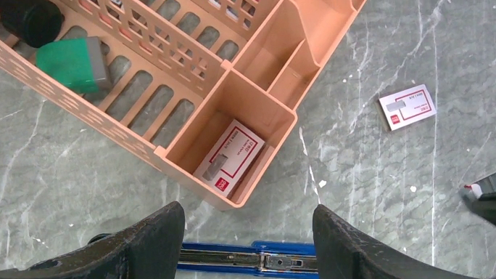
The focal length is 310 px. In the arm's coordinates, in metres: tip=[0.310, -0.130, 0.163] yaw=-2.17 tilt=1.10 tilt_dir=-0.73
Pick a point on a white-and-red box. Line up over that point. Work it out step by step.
White-and-red box: at (230, 158)
Going straight down, the gripper lands at: (214, 221)
Gap right in the image ≈ 0.011 m
Gap up in the image ≈ 0.057 m
Image right, in the arm's axes = (cos(yaw), sin(yaw)) = (cos(-2.17), sin(-2.17)) = (-0.564, -0.826)
Image up, in the arm's axes = (-sin(yaw), cos(yaw)) = (0.826, -0.564)
Move = gap right × image right + gap up × image up = 0.011 × (-0.564, -0.826) + 0.057 × (0.826, -0.564) = (0.041, -0.041) m
Target = tip + move = (0.310, -0.130) + (0.041, -0.041) = (0.351, -0.171) m
Distance to move = √(0.041² + (-0.041)²) = 0.058 m
Lined up already (within 0.02 m)? 0.058 ≥ 0.02, so no
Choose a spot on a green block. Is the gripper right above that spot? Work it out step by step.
Green block: at (69, 59)
Going straight down, the gripper lands at: (214, 221)
Gap right in the image ≈ -0.129 m
Gap up in the image ≈ 0.131 m
Image right, in the arm's axes = (cos(yaw), sin(yaw)) = (cos(-2.17), sin(-2.17)) = (-0.564, -0.826)
Image up, in the arm's axes = (-sin(yaw), cos(yaw)) = (0.826, -0.564)
Move = gap right × image right + gap up × image up = -0.129 × (-0.564, -0.826) + 0.131 × (0.826, -0.564) = (0.181, 0.033) m
Target = tip + move = (0.310, -0.130) + (0.181, 0.033) = (0.491, -0.097) m
Distance to move = √(0.181² + 0.033²) = 0.184 m
Lined up (within 0.02 m)? 0.184 ≥ 0.02, so no
